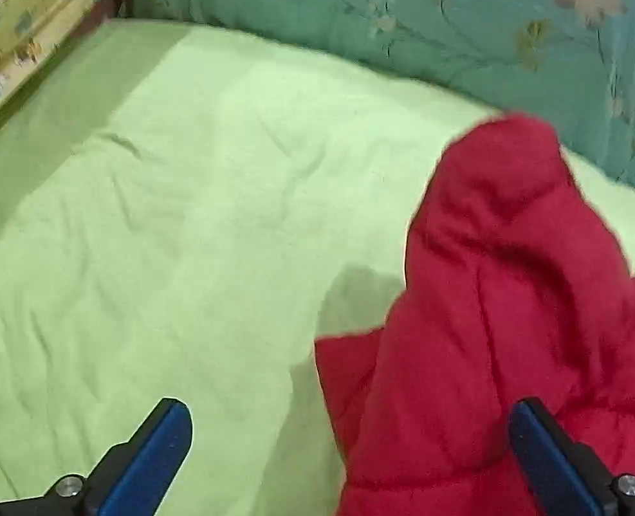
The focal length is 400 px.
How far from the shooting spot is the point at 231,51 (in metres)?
0.431

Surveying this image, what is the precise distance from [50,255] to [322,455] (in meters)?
0.220

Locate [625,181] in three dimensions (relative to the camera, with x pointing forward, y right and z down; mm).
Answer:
(463, 465, -130)

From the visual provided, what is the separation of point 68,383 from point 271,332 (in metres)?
0.124

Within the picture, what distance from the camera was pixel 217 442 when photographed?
0.179m

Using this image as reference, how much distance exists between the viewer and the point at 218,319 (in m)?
0.228

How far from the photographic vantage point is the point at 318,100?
39.7cm

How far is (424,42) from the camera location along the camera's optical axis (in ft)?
1.398

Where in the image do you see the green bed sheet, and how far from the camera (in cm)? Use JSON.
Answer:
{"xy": [143, 253], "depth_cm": 24.9}

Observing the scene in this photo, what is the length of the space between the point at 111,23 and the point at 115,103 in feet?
0.736

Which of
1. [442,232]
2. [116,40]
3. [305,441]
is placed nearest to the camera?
[442,232]

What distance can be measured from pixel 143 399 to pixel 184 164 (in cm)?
19.7

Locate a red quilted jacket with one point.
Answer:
(530, 383)

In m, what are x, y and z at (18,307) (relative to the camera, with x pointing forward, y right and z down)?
(0.199, -0.193, 0.027)

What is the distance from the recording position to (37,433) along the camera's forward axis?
156 millimetres

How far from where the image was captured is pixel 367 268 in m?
0.278

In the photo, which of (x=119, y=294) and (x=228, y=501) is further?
(x=119, y=294)

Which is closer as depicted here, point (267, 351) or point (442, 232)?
point (442, 232)

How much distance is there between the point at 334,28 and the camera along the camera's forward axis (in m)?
0.445
